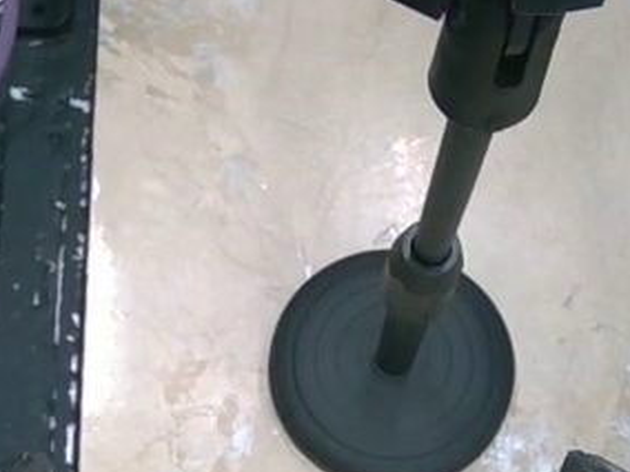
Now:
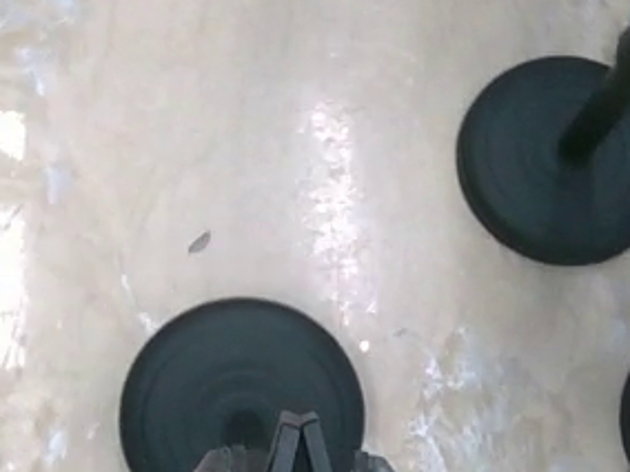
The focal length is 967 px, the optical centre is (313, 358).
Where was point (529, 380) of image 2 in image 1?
out of view
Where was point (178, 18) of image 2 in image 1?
[357, 12]
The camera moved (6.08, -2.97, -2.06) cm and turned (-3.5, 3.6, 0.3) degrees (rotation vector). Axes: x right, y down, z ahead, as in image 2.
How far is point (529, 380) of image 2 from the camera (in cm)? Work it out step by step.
Match in image 1: out of view, so can't triangulate
Depth by eye ≈ 47.3 cm
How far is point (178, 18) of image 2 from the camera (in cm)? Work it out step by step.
Match in image 1: (357, 12)
Lens distortion: small
Without the rotation = (357, 12) rotated by (3.5, -3.6, -0.3) degrees = (295, -56)
Parallax in x = 295 - 178 = 117 px
Pixels from centre = 295 - 313 = -18 px
Depth = (focal length * move right - pixels from centre * move ahead) / parallax = (967 * 6.08 - (-18) * (-2.06)) / 117 = (5879.36 - 37.08) / 117 = 5842.28 / 117 = 49.9 cm
